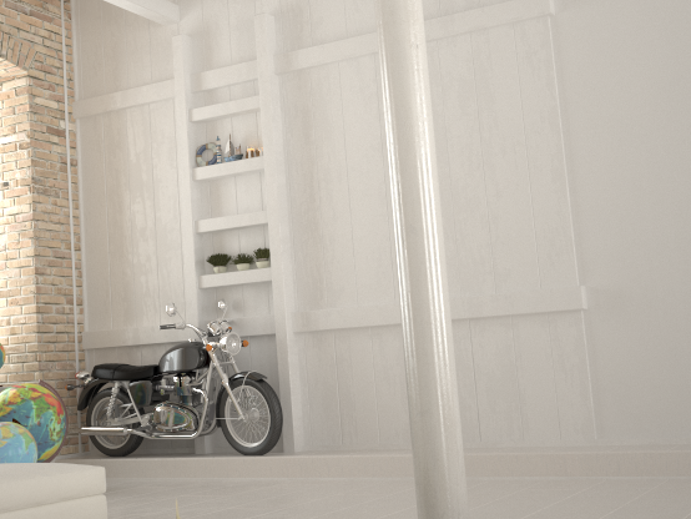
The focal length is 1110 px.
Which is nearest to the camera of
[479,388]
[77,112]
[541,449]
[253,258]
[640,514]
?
[640,514]

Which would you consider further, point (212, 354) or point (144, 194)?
point (144, 194)

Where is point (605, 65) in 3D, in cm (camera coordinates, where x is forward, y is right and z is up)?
(849, 191, 144)

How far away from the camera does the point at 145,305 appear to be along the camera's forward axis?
33.2ft

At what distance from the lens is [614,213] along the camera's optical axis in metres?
8.41

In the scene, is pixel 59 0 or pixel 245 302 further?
pixel 59 0

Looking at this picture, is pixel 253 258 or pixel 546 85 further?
pixel 253 258

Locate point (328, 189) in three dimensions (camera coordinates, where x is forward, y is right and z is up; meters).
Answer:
(9.39, -0.15, 0.59)

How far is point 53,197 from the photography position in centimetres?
1015

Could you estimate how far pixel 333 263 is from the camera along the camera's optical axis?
933 centimetres

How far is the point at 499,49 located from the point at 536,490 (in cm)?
346

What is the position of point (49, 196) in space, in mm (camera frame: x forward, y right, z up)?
(10093, -2751, 583)

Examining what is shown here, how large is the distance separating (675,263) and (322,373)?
2883 mm

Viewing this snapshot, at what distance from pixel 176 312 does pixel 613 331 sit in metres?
3.42

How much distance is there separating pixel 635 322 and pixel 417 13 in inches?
143

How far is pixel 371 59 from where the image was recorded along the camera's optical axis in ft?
30.4

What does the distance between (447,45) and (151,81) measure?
289 centimetres

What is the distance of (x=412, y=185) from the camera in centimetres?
544

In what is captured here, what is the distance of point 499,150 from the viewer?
8.77 metres

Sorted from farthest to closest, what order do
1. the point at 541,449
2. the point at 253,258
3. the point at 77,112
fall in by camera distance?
the point at 77,112
the point at 253,258
the point at 541,449

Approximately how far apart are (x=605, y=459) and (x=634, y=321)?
1097 millimetres

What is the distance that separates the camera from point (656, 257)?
27.1 ft

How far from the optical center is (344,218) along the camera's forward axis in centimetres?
931
